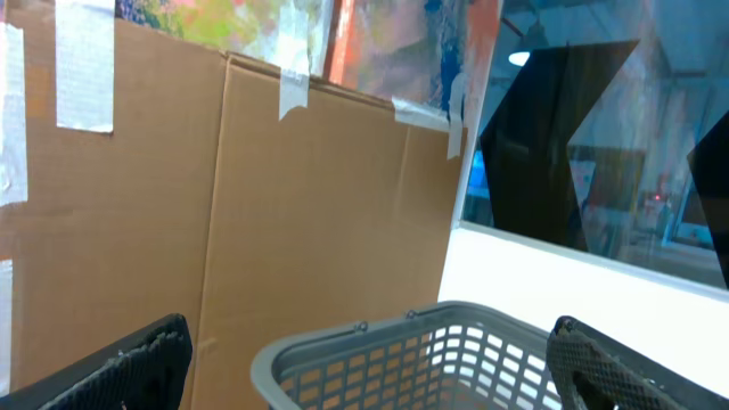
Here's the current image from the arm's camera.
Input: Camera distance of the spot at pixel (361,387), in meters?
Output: 0.49 m
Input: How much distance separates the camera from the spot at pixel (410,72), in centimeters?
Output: 72 cm
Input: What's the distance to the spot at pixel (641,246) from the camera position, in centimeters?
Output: 67 cm
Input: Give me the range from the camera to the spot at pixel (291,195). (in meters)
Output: 0.59 m
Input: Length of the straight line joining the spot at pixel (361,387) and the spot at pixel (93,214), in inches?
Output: 15 in
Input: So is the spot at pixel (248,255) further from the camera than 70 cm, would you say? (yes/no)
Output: no
